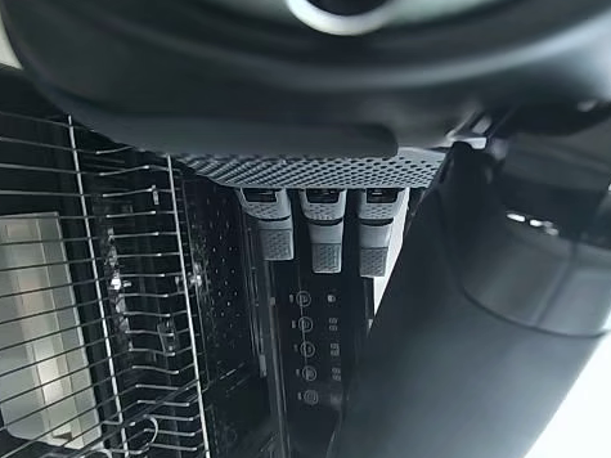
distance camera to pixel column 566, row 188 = 5.6 cm
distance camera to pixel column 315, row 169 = 10.2 cm
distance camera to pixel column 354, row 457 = 8.5 cm
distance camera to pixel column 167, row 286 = 50.3 cm
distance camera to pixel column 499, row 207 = 5.9 cm
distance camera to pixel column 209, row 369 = 49.4 cm
